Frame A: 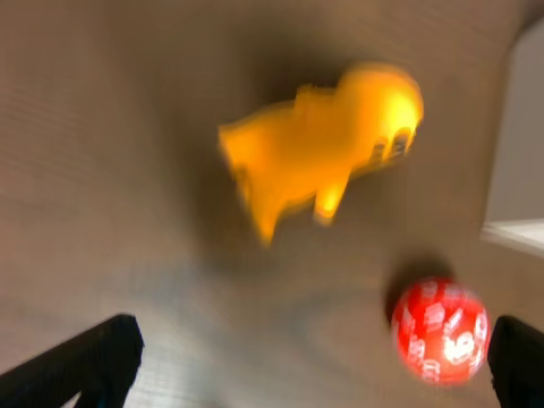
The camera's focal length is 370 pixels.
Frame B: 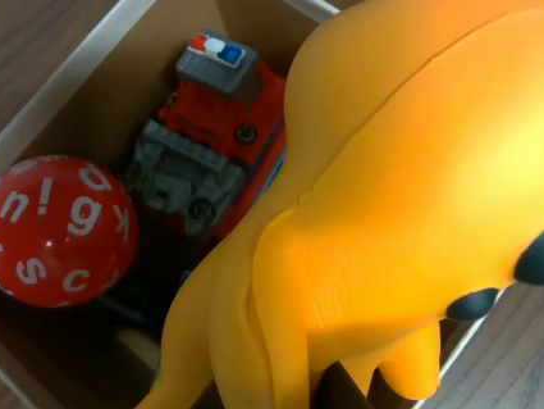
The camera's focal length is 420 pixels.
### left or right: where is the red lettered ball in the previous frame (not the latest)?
Right

